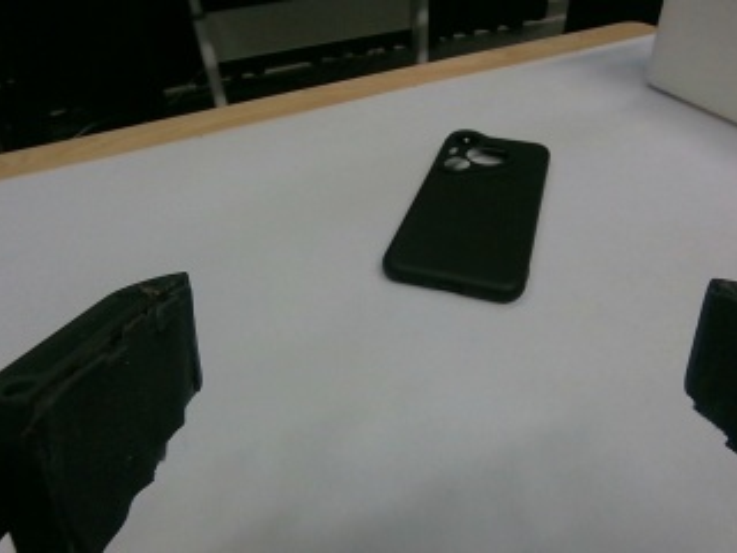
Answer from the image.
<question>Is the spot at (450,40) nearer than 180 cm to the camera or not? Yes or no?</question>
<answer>No</answer>
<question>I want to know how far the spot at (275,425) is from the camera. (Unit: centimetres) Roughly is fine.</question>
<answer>21 cm</answer>
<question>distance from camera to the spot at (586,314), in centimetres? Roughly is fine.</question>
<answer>25 cm</answer>
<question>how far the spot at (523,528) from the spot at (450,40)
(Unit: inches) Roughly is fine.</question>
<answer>96 in</answer>
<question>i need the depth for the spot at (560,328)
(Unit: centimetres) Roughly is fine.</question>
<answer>24 cm</answer>
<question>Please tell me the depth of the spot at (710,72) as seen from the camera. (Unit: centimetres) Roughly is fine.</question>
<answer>39 cm</answer>
